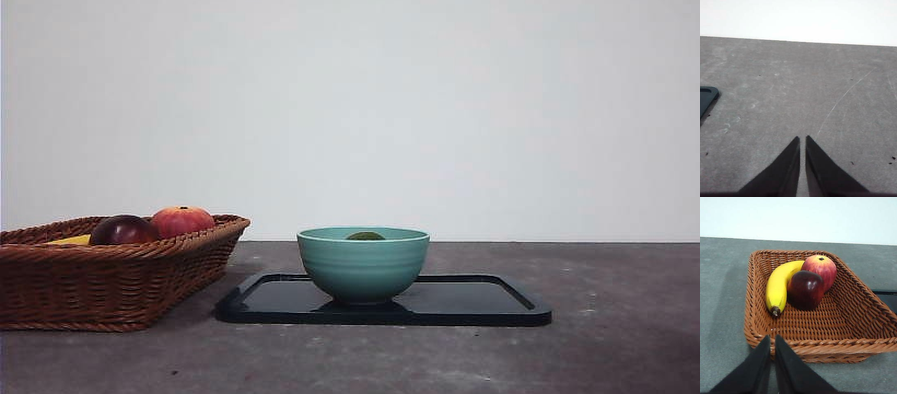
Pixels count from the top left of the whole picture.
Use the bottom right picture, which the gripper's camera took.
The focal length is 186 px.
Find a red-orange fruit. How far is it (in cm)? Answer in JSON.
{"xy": [821, 269], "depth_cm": 33.9}
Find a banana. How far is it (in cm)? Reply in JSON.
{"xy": [779, 284], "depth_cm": 32.1}
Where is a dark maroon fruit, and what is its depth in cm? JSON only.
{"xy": [805, 289], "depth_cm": 30.0}
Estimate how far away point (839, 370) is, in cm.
24.1
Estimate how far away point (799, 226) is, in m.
0.69
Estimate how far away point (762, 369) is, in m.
0.09
